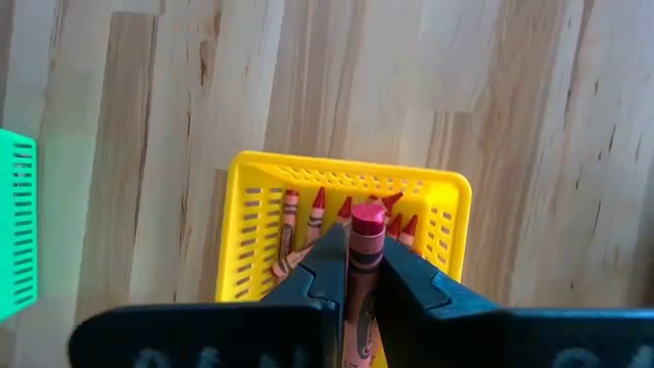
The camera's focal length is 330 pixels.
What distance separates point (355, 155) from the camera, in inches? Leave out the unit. 8.2
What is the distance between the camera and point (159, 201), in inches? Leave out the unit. 9.2
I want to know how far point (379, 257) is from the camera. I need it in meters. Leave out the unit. 0.085
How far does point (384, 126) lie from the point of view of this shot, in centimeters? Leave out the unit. 20.6
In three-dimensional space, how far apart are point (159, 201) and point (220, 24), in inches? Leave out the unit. 5.1
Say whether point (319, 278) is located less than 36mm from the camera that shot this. no
